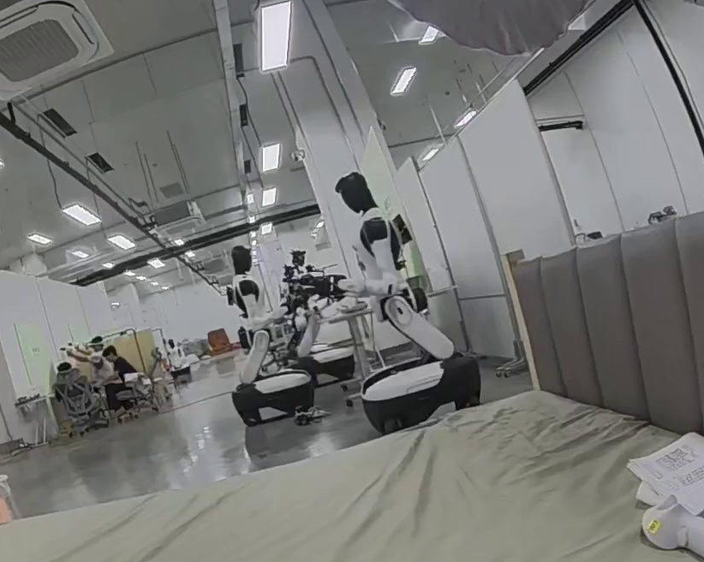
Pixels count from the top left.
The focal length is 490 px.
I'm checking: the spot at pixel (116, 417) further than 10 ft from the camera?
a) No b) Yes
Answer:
b)
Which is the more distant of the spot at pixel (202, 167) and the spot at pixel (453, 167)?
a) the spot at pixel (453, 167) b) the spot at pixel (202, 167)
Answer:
b)
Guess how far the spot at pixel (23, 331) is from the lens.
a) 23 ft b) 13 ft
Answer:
a)
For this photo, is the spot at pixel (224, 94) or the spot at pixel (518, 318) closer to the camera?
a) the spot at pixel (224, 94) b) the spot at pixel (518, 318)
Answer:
b)
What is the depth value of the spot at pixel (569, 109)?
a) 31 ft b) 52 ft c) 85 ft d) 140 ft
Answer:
a)
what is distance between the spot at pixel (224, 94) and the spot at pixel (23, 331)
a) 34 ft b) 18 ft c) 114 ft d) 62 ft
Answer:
b)
